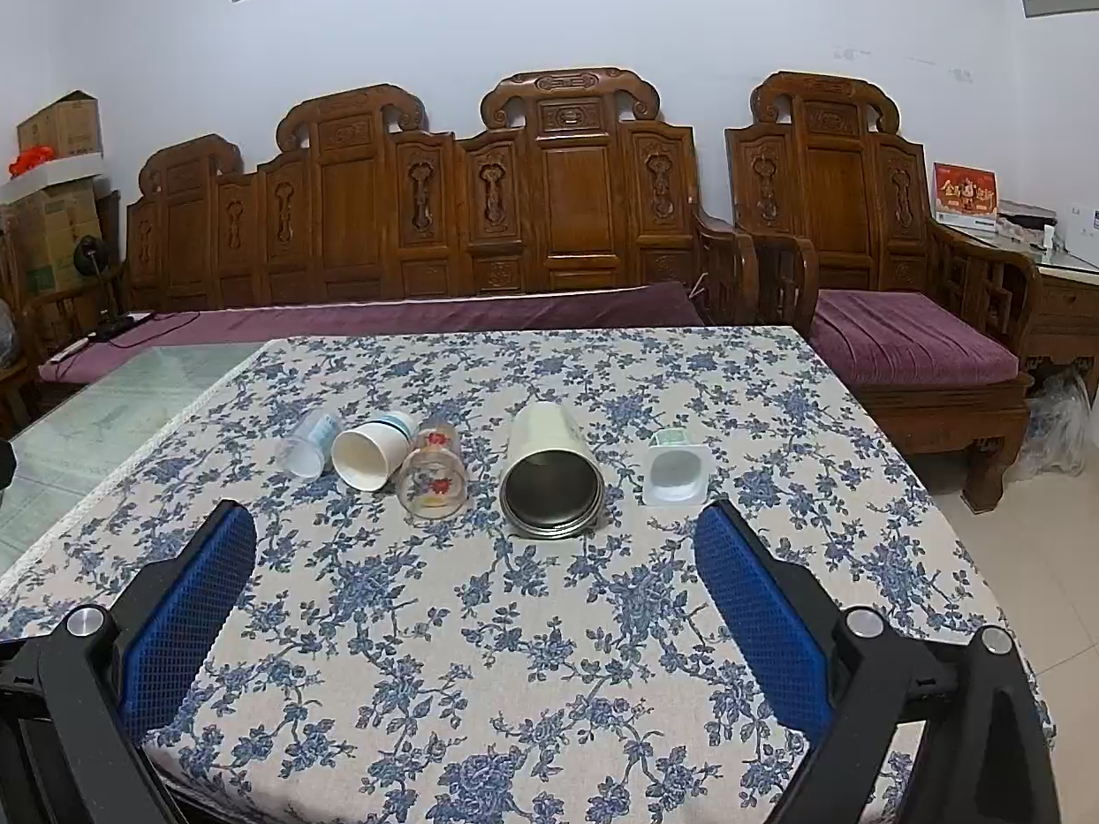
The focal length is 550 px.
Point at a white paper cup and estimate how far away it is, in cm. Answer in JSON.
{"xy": [367, 452], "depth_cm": 54.6}
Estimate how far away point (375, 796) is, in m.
0.247
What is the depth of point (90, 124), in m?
1.764
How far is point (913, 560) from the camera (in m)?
0.338
